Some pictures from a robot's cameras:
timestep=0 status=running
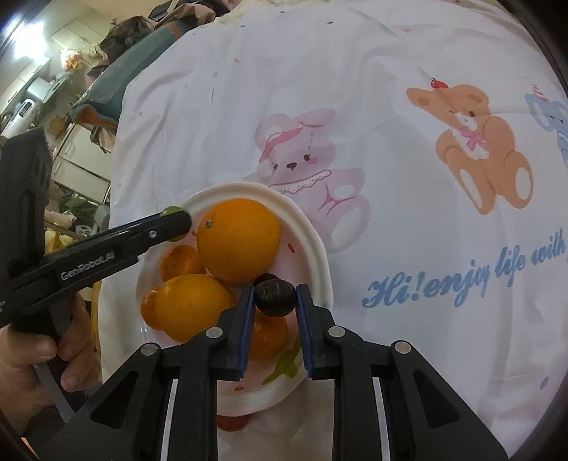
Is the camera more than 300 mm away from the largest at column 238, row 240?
Nope

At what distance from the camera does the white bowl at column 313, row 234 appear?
The depth of the white bowl at column 313, row 234 is 142 mm.

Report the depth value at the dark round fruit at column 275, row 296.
The camera is separated from the dark round fruit at column 275, row 296 by 110 mm.

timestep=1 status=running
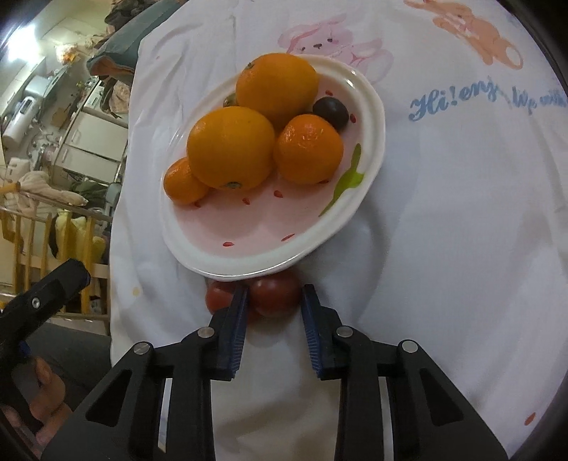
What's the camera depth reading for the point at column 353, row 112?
Relative to the camera, the point at column 353, row 112 sits at a depth of 122 mm.

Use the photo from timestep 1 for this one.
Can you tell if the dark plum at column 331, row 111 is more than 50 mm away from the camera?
Yep

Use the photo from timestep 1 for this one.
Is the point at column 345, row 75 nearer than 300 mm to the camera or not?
Yep

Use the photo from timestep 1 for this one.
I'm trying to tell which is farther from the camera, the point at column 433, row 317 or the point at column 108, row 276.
Ranking the point at column 433, row 317 and the point at column 108, row 276 by depth, the farther comes out as the point at column 108, row 276.

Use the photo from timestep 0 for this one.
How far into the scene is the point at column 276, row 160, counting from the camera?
The distance from the camera to the point at column 276, row 160 is 190 mm.

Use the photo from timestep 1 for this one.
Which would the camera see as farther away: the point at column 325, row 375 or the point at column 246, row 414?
Between the point at column 325, row 375 and the point at column 246, row 414, the one lying at greater depth is the point at column 246, row 414.

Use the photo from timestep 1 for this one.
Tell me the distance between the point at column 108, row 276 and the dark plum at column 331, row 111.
The real-world distance between the point at column 108, row 276 and the dark plum at column 331, row 111 is approximately 1677 mm.

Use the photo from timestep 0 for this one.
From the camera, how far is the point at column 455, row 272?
Seen from the camera, the point at column 455, row 272 lies at a depth of 92 mm.

